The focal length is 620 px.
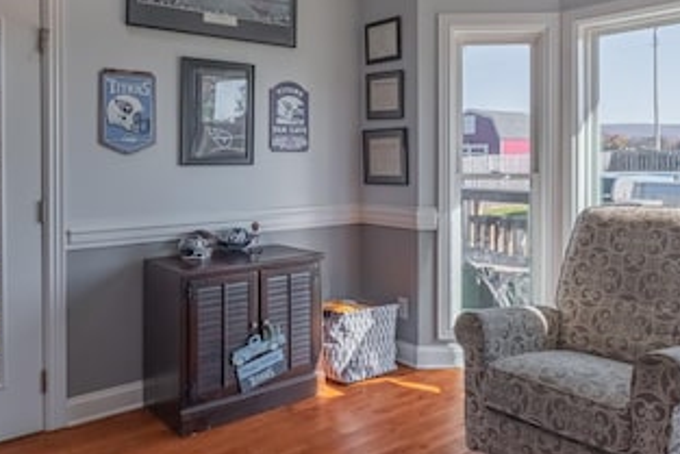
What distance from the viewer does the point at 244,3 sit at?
3.22 meters

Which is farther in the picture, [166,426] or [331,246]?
[331,246]

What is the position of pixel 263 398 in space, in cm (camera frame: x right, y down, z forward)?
(-34, 78, 303)

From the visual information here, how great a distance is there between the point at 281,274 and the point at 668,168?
6.39 ft

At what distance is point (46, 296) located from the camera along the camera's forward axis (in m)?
2.83

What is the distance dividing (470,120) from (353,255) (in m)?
1.09

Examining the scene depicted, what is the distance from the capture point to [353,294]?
387 cm

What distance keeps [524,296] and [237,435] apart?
1.67 m

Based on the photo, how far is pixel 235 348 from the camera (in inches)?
114

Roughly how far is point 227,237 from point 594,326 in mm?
1746

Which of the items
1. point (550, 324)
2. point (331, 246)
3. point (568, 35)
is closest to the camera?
point (550, 324)

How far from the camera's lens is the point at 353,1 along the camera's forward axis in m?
3.68

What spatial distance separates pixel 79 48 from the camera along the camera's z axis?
279cm

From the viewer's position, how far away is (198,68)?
3.10 metres

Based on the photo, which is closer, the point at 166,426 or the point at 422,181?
the point at 166,426

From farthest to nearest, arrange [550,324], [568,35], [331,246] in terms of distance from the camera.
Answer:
1. [331,246]
2. [568,35]
3. [550,324]

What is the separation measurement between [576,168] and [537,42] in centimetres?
73

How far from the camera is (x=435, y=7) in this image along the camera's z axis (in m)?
3.32

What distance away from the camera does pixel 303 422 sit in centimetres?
293

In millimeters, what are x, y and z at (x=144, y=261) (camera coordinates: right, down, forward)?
(-915, 151, 3057)

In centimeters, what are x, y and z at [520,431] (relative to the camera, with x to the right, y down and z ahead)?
(63, 70, 220)

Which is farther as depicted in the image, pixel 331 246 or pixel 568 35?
pixel 331 246

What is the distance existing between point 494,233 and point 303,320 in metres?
1.19
